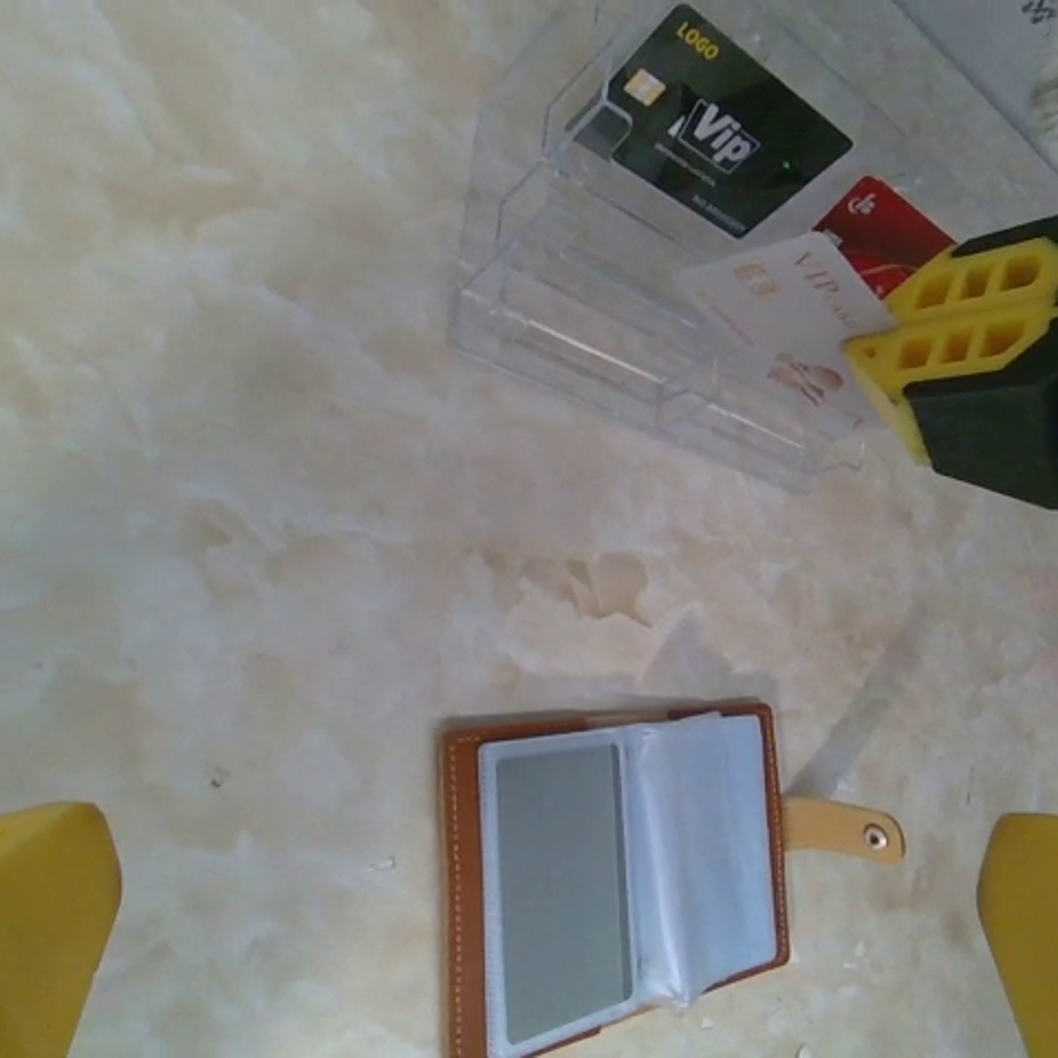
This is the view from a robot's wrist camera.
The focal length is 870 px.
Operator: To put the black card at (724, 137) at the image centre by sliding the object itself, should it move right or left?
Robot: Left.
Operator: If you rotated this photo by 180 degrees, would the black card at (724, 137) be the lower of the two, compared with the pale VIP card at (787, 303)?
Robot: Yes.
